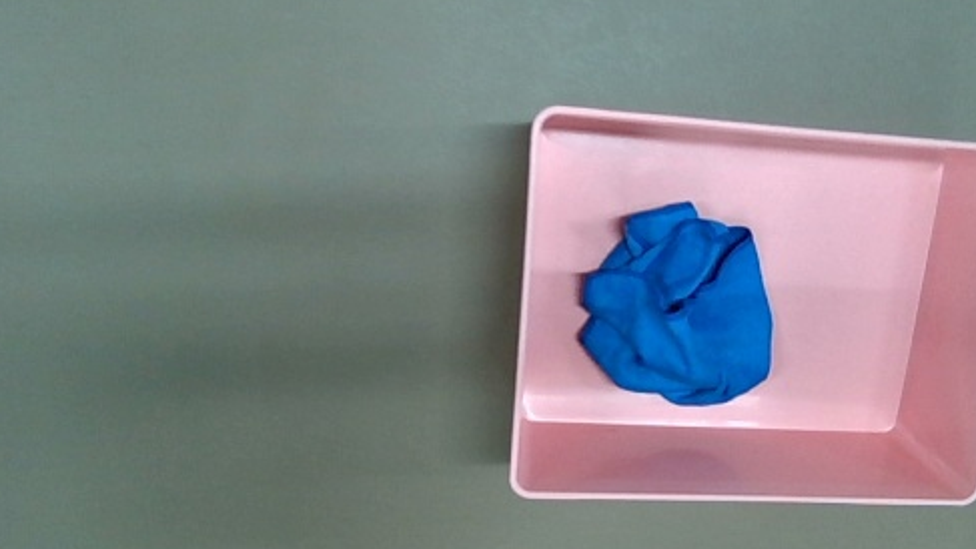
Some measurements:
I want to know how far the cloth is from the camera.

About 54.1 cm.

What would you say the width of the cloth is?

About 13.4 cm.

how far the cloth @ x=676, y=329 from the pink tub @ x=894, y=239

About 18.4 cm.

